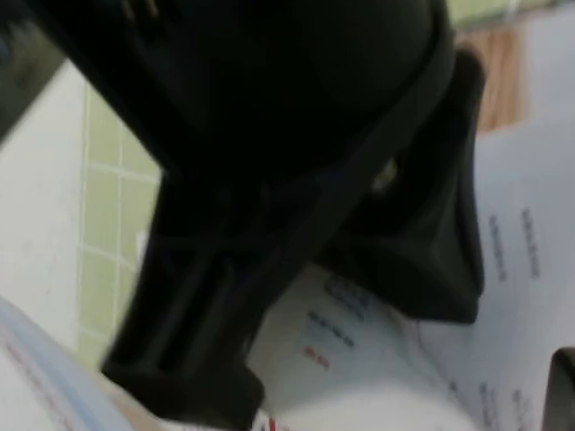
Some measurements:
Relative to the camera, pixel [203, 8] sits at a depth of 12.4 cm.
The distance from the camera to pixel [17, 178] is 44.7 cm.
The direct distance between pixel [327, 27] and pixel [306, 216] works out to 3.2 cm.
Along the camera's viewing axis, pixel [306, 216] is 13.3 cm out.
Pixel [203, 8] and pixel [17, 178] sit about 35.2 cm from each other.
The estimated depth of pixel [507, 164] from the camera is 22.0 cm.
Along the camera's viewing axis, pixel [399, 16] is 13.0 cm out.
